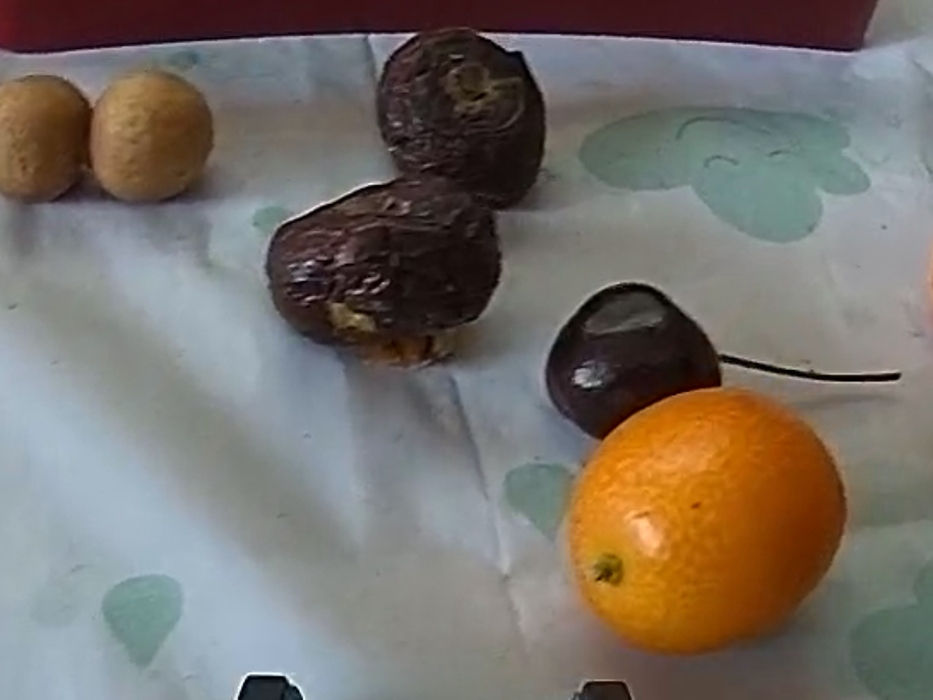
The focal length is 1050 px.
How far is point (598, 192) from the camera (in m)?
0.210
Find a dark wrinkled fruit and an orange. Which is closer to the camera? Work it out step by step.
Dark wrinkled fruit: pixel (456, 106), depth ≈ 19.2 cm
Orange: pixel (702, 522), depth ≈ 13.0 cm
Compare the depths: 13.0 < 19.2
Closer: orange
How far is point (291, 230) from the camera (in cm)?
16.4
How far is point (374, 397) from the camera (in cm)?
17.2
